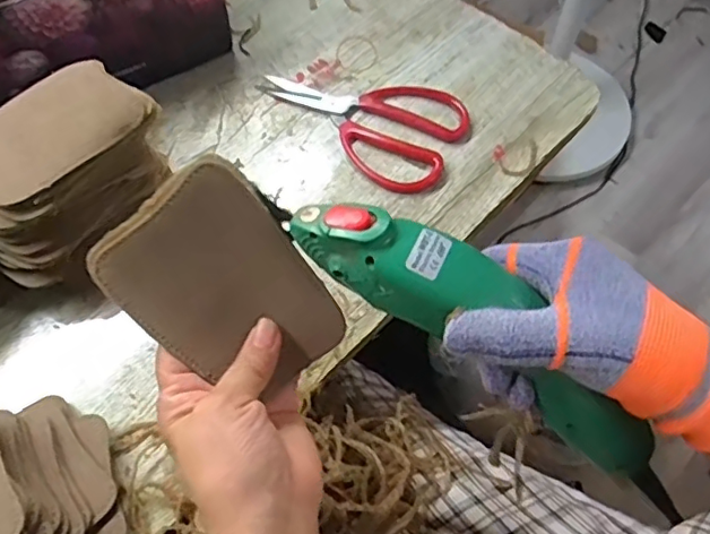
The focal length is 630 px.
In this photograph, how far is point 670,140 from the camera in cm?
128.6

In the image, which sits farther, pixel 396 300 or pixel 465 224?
pixel 465 224

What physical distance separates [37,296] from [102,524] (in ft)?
0.63

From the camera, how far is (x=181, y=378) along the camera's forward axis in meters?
0.33

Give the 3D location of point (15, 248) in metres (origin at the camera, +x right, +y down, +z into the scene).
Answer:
(-0.235, -0.013, 0.437)

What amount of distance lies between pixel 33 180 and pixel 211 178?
18.3cm

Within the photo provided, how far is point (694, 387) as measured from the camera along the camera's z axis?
0.885 feet

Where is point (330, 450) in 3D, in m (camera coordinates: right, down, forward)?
(-0.016, 0.124, 0.427)

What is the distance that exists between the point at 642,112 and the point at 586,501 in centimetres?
105.1

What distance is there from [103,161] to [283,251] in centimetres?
19.9

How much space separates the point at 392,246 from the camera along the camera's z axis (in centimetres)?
29.0

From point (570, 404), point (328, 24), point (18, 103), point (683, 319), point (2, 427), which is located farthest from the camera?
point (328, 24)

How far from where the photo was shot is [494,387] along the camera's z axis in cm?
31.4

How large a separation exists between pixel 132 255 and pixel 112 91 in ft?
0.60

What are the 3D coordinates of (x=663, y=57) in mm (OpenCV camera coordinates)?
(678, -462, 1391)

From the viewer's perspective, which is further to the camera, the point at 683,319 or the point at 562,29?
the point at 562,29

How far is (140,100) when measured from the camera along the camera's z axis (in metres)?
0.45

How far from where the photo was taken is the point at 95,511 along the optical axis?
377 millimetres

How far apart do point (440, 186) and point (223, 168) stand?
10.16 inches

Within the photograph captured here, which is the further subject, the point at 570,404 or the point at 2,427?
the point at 2,427

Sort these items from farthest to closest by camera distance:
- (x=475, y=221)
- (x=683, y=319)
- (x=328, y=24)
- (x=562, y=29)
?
(x=562, y=29) → (x=328, y=24) → (x=475, y=221) → (x=683, y=319)

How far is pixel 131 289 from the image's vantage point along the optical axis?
32.5 centimetres

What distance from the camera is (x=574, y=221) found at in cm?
116.4
